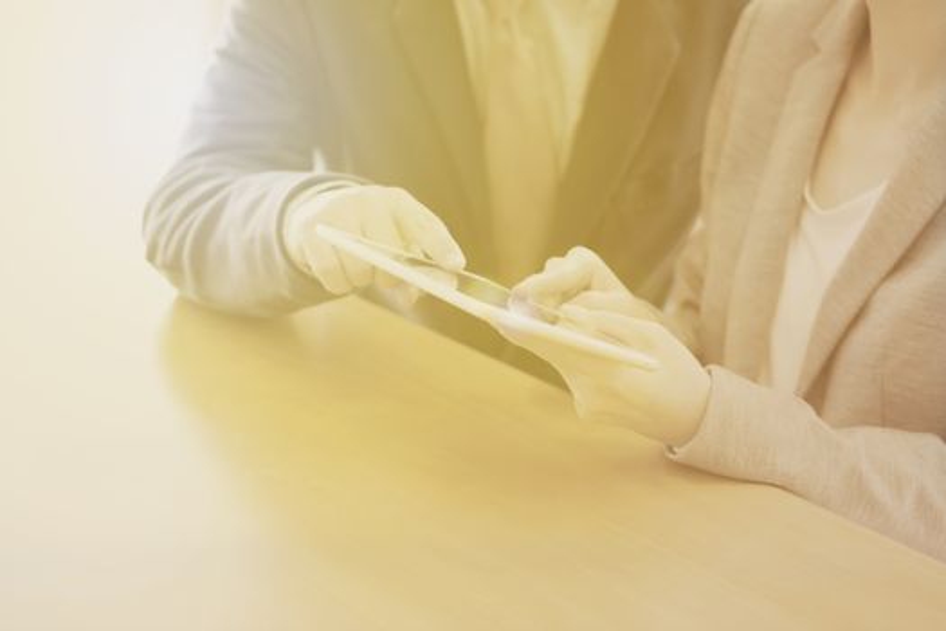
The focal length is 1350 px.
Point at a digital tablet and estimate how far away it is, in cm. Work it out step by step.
Position in the image: (474, 294)
Opposite edges: (316, 229), (654, 366)
Span in the image = √((654 - 316)² + (366 - 229)²) = 365 px
True span ≈ 22.0 cm
Distance = focal length · true span / span in the image = 1350 · 22.0 / 365 = 81.4 cm
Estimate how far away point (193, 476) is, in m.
0.841
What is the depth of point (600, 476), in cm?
86.7
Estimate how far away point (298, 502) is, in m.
0.826
